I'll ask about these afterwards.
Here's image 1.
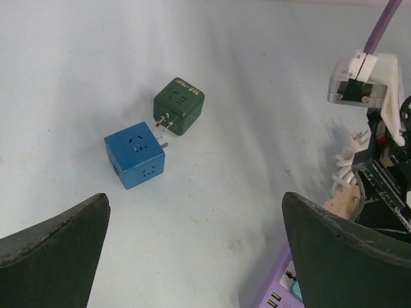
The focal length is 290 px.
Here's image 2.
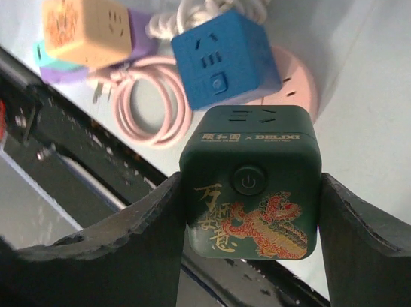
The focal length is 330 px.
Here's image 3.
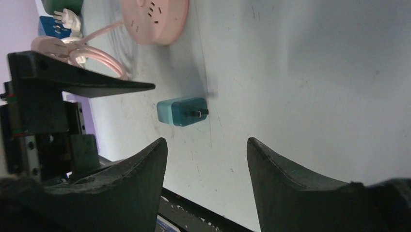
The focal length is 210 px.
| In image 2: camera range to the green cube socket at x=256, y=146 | 124 millimeters |
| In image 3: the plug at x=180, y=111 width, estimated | 31 millimeters |
